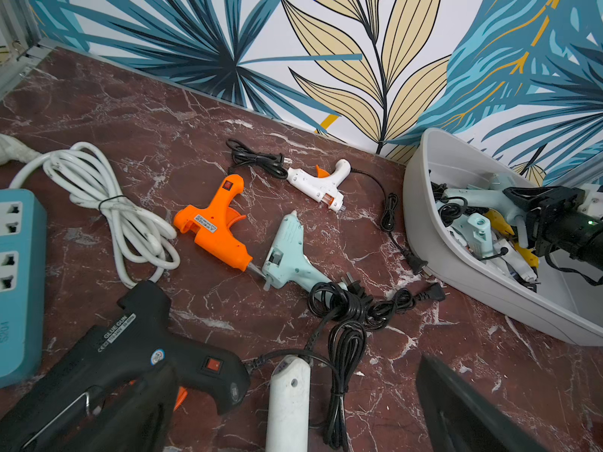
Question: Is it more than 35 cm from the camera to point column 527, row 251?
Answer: Yep

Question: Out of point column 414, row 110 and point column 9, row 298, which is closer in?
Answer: Point column 9, row 298

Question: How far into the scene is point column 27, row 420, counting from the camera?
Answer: 17.1 cm

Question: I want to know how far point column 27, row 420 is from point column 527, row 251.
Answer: 74.6 cm

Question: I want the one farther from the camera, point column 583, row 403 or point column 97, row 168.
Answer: Point column 583, row 403

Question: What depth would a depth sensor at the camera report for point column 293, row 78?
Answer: 47.0 cm

